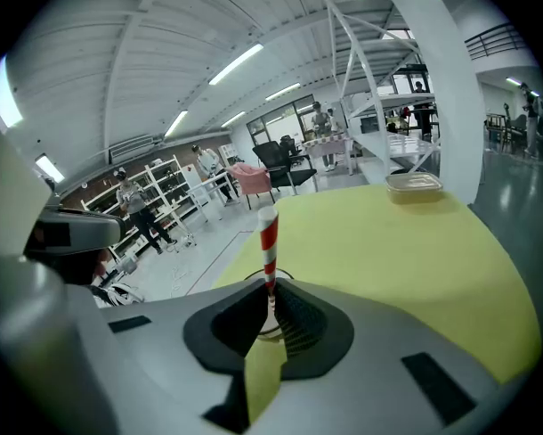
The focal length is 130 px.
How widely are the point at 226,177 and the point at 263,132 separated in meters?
2.860

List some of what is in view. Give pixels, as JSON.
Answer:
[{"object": "striped straw", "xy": [268, 240]}]

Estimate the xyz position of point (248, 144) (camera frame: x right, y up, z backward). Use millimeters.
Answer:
(-870, 2775, -4720)

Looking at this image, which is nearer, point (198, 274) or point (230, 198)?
point (198, 274)

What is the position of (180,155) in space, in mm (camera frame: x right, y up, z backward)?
(-3452, 2320, -4227)

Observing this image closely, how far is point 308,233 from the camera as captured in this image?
34.5cm

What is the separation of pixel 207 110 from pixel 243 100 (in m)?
1.215

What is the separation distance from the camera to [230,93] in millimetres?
2916

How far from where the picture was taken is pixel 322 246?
0.292 m

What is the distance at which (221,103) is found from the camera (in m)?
3.345

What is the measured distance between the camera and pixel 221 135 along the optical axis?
4.726m

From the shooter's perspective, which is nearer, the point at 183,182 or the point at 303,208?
the point at 303,208

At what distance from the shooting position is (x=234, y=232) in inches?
78.75

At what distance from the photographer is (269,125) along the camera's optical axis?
4.360m

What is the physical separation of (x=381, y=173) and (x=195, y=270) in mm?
2790

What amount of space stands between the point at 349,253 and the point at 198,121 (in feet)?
18.879

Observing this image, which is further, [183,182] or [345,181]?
[183,182]

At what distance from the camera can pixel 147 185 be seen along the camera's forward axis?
117.82 inches
